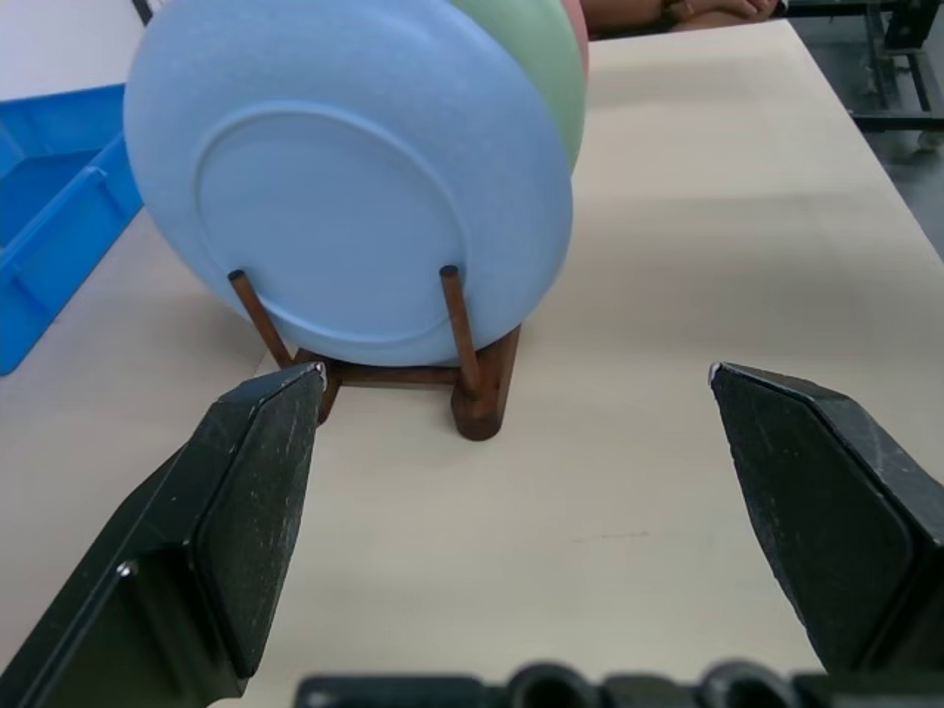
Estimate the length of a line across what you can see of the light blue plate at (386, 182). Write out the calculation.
Physical span ≈ 16.8 cm
Edges: (137, 182), (568, 182)
Span in the image = 568 - 137 = 431 px
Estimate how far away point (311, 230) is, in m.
0.224
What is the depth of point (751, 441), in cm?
8.9
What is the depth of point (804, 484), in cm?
7.5
